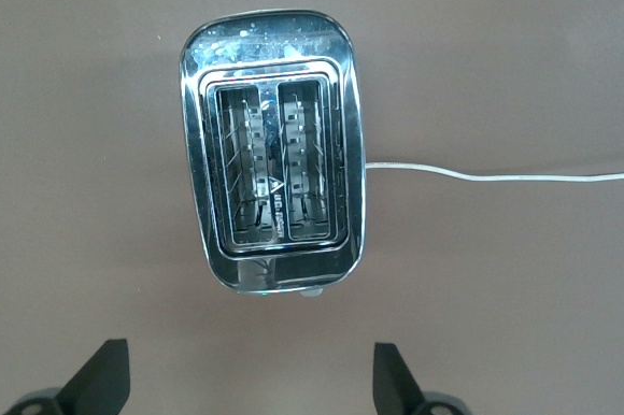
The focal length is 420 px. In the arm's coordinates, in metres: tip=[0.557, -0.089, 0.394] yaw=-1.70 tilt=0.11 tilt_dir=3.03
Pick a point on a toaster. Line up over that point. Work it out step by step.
Toaster: pixel (274, 183)
Where the gripper would land: (267, 210)
Gap right in the image ≈ 0.007 m
Gap up in the image ≈ 0.025 m
Image right, in the arm's axes = (cos(yaw), sin(yaw)) = (cos(-1.70), sin(-1.70)) = (-0.129, -0.992)
Image up, in the arm's axes = (-sin(yaw), cos(yaw)) = (0.992, -0.129)
Move = gap right × image right + gap up × image up = 0.007 × (-0.129, -0.992) + 0.025 × (0.992, -0.129) = (0.024, -0.010) m
Goal = tip + move = (0.557, -0.089) + (0.024, -0.010) = (0.581, -0.099) m
Length of the move = √(0.024² + (-0.010)²) = 0.026 m
Lined up to begin with (within 0.02 m)? 0.026 ≥ 0.02, so no
